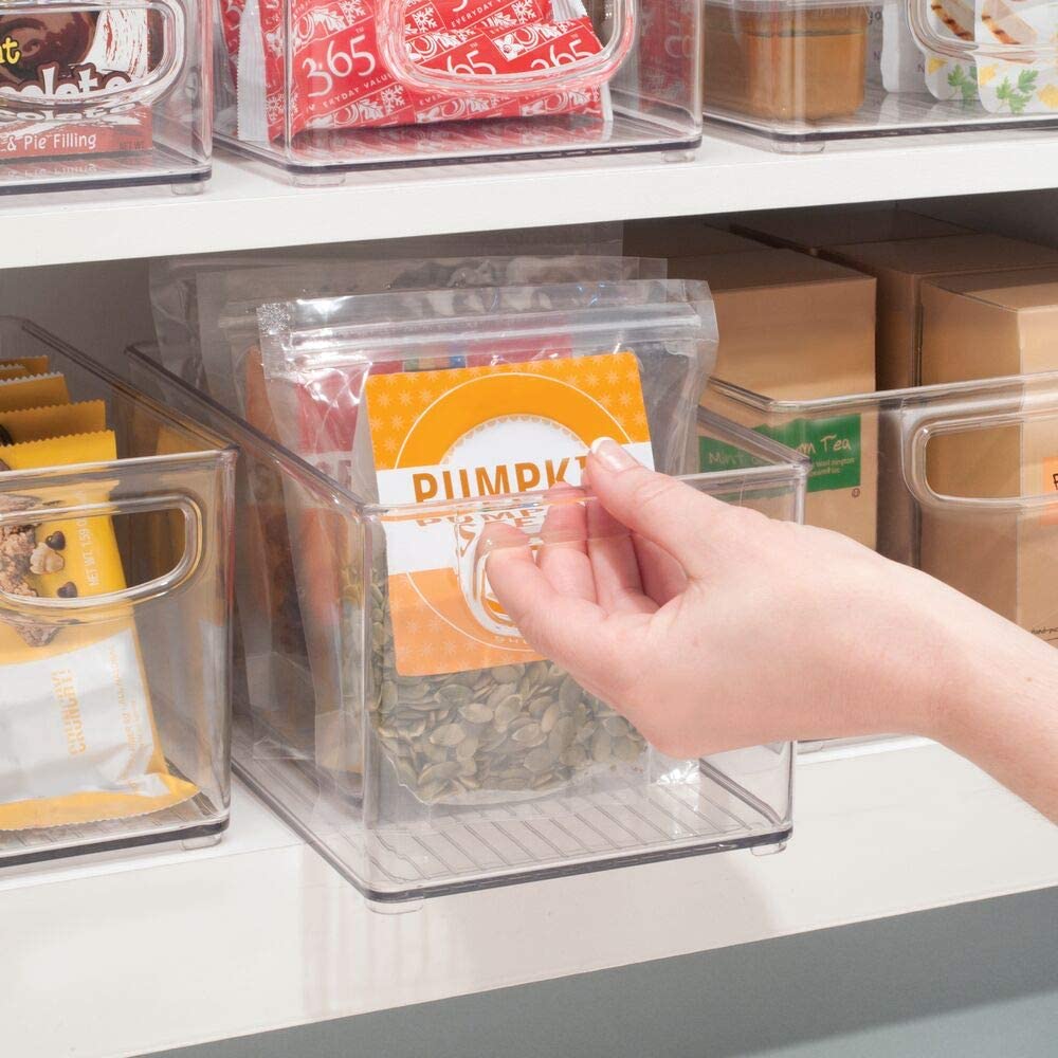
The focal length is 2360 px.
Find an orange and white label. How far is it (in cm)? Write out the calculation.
Location: (471, 467)
Edges: (398, 670), (557, 359)
Apparent size = √((557 - 398)² + (670 - 359)²) = 349 px
True size ≈ 12.6 cm
Distance from the camera = focal length · true size / apparent size = 2360 · 12.6 / 349 = 85.2 cm
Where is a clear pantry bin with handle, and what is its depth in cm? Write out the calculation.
Location: (457, 728)
Edges: (129, 352), (780, 844)
Apparent size = √((780 - 129)² + (844 - 352)²) = 816 px
True size ≈ 29.9 cm
Distance from the camera = focal length · true size / apparent size = 2360 · 29.9 / 816 = 86.5 cm
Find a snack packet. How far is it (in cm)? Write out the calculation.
Location: (452, 462)
Edges: (439, 801), (498, 289)
Apparent size = √((498 - 439)² + (801 - 289)²) = 515 px
True size ≈ 18.8 cm
Distance from the camera = focal length · true size / apparent size = 2360 · 18.8 / 515 = 86.2 cm
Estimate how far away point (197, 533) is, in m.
0.853
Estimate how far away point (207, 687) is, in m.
0.878
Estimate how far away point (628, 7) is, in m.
0.873
